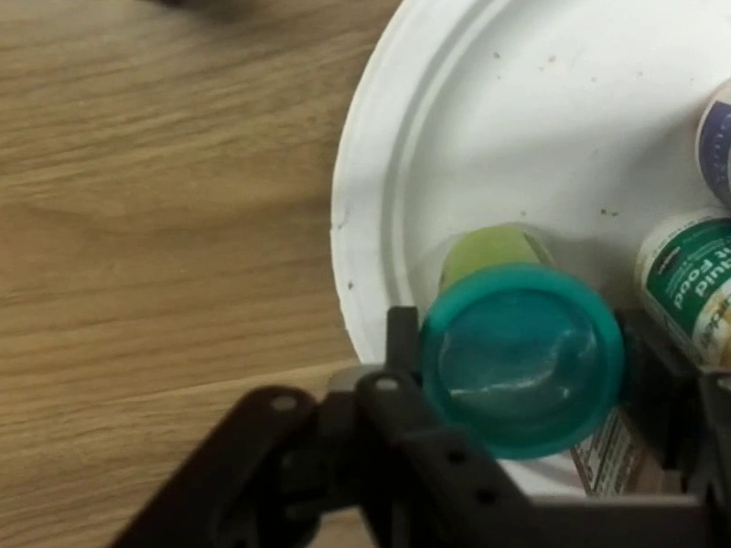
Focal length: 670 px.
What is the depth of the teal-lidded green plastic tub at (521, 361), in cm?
16.3
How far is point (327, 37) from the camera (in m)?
0.199
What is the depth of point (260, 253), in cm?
22.4
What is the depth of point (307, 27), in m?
0.198
